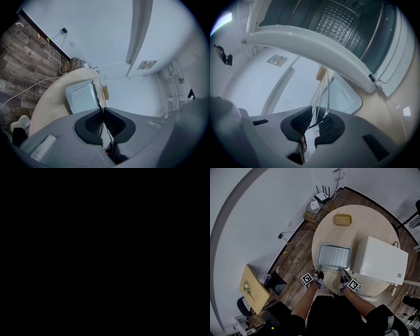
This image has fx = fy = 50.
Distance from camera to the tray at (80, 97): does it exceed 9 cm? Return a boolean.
true
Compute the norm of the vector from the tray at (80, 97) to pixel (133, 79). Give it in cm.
200.1
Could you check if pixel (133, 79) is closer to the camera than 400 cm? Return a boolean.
true
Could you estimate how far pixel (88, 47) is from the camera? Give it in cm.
75.1
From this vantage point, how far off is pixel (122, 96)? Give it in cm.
164.4
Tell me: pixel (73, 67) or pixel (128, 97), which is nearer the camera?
pixel (73, 67)
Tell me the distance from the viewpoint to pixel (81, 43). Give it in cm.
66.6
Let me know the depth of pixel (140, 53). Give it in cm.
74.6
